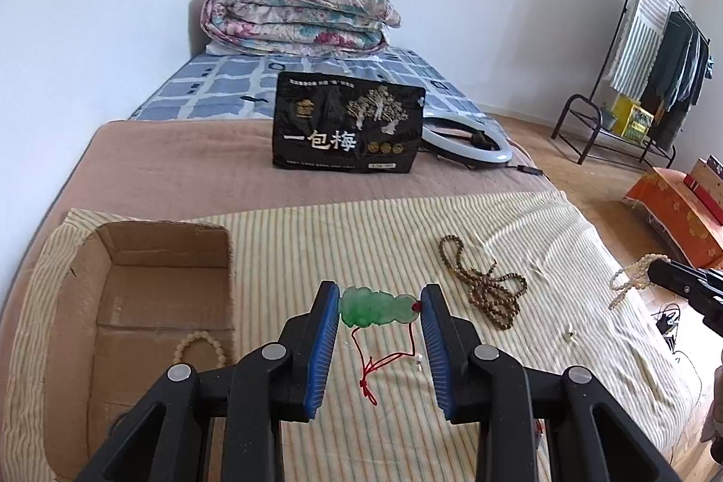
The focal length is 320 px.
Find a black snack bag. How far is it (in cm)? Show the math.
Location: (331, 122)
Opposite edges: (345, 171), (351, 77)
Size in the image = √((351 - 345)² + (171 - 77)²) = 94 px
Real size ≈ 14.8 cm
Depth = focal length · real size / size in the image = 320 · 14.8 / 94 = 50.4 cm
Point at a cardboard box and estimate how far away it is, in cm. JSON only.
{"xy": [140, 285], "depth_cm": 26.2}
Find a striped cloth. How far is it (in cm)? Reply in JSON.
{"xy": [380, 480], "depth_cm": 19.1}
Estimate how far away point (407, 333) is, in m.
0.310
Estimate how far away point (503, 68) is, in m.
1.775
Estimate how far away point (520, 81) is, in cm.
185.0
